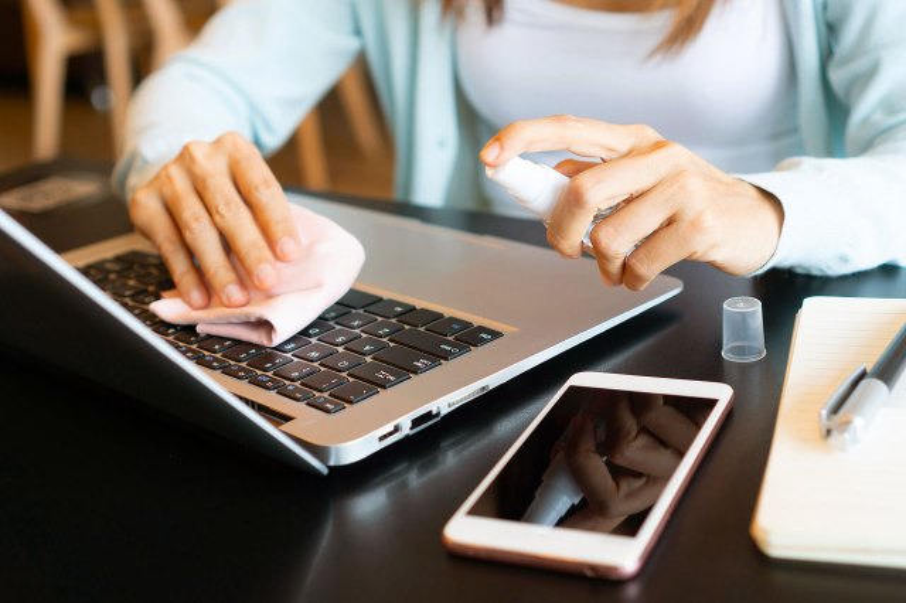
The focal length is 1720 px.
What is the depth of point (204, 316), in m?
0.905
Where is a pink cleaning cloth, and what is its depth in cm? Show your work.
Location: (290, 290)
Opposite edges: (169, 322), (361, 245)
Apparent size = √((361 - 169)² + (322 - 245)²) = 207 px
Physical size ≈ 11.0 cm
Depth = focal length · physical size / apparent size = 1720 · 11.0 / 207 = 91.4 cm
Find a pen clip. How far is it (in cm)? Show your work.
Location: (838, 401)
Opposite edges: (821, 436), (862, 365)
Apparent size = √((862 - 821)² + (436 - 365)²) = 82 px
Physical size ≈ 3.5 cm
Depth = focal length · physical size / apparent size = 1720 · 3.5 / 82 = 73.4 cm
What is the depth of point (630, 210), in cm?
84.3
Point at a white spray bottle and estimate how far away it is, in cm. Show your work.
Location: (540, 190)
Opposite edges: (489, 166), (599, 221)
Apparent size = √((599 - 489)² + (221 - 166)²) = 123 px
Physical size ≈ 6.0 cm
Depth = focal length · physical size / apparent size = 1720 · 6.0 / 123 = 83.9 cm
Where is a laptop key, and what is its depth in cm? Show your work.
Location: (429, 343)
Opposite edges: (391, 336), (466, 351)
Apparent size = √((466 - 391)² + (351 - 336)²) = 76 px
Physical size ≈ 3.8 cm
Depth = focal length · physical size / apparent size = 1720 · 3.8 / 76 = 86.0 cm
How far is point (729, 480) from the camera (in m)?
0.743
